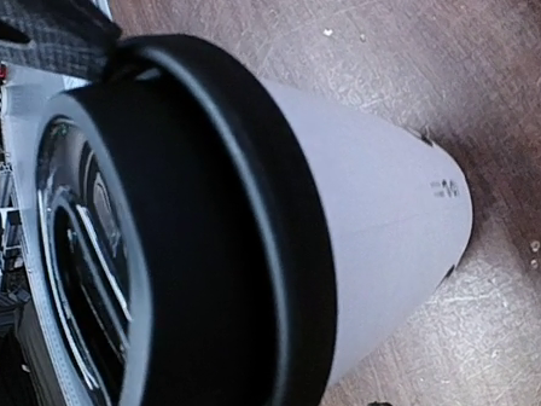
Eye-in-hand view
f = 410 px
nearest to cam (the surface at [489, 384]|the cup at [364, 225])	the cup at [364, 225]
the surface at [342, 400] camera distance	18.5 cm
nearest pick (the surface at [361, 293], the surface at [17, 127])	the surface at [361, 293]
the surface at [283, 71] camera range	19.1 cm
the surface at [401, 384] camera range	16.1 cm
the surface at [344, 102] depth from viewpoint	16.9 cm
